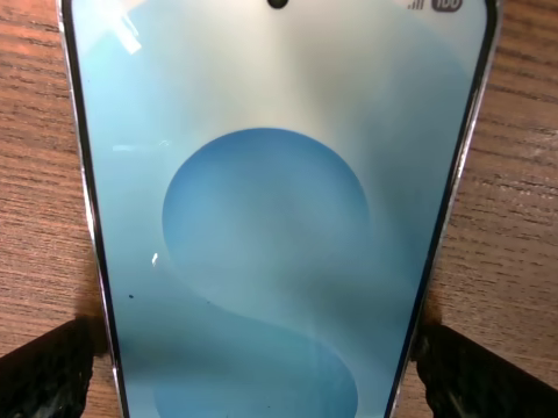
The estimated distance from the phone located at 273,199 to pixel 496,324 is 6.9cm.
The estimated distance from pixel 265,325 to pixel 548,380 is 8.2cm.
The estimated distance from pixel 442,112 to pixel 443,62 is 0.9cm.
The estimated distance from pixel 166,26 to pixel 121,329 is 6.8cm.
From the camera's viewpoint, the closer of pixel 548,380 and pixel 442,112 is pixel 442,112.
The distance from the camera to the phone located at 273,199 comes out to 7.5cm.
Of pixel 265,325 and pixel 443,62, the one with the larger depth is pixel 265,325.
